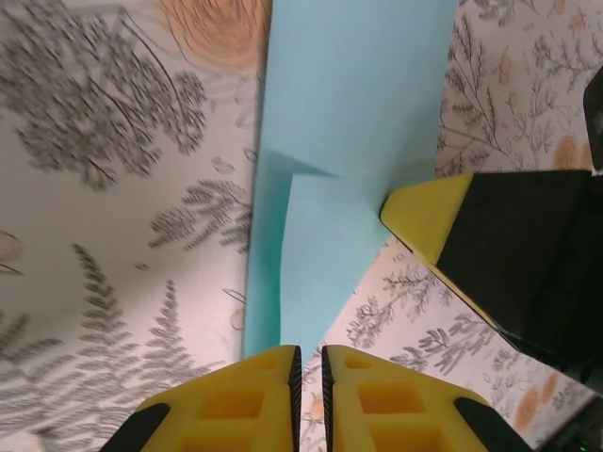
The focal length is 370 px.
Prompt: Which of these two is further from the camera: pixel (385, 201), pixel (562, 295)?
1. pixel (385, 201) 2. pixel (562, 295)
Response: 1

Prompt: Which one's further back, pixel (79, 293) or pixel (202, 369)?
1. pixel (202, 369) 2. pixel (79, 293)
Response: 1

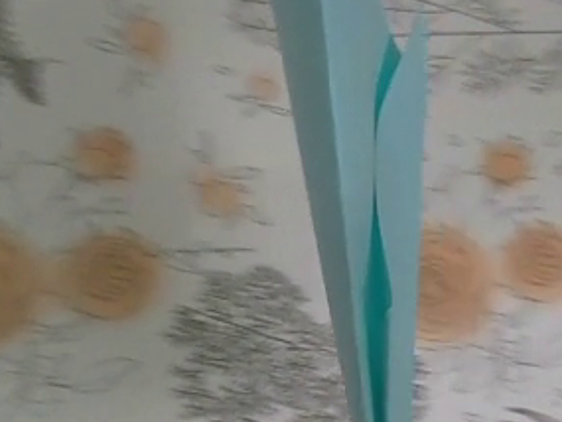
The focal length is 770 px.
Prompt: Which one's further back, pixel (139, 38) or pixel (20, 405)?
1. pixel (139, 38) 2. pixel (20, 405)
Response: 1

